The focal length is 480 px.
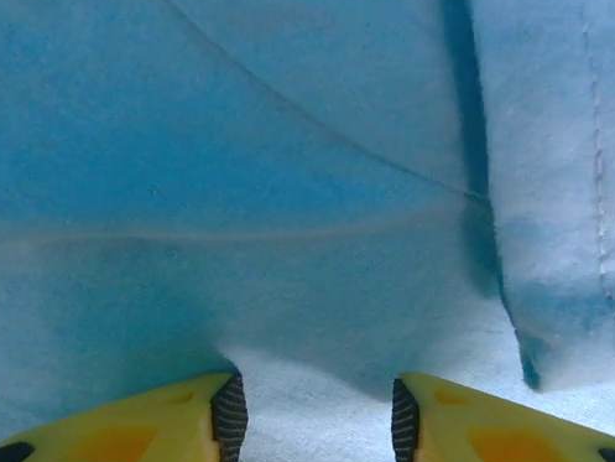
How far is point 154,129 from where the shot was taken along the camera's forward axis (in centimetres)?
7.5

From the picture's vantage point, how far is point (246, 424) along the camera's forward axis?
97 millimetres

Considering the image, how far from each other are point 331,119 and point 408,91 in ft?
0.048

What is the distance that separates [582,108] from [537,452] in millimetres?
57

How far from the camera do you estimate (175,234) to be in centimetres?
8.3

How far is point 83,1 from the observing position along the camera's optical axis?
2.68 inches

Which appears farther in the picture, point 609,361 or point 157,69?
point 609,361

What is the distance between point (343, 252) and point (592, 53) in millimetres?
55

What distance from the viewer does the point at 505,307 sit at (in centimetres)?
9.6

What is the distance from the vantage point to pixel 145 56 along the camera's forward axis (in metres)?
0.072

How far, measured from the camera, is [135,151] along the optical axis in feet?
0.247

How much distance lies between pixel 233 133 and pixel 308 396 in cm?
5.6

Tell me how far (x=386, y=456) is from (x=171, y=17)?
0.324ft

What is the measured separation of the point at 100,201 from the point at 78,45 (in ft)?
0.078

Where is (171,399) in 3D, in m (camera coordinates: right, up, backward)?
(-0.022, -0.027, -0.078)

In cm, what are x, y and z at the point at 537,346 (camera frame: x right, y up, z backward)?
(4.6, -2.3, -9.6)

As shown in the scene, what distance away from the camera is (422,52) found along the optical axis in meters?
0.081

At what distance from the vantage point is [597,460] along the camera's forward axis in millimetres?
60

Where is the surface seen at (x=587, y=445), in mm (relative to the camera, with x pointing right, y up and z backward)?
(37, -28, -64)
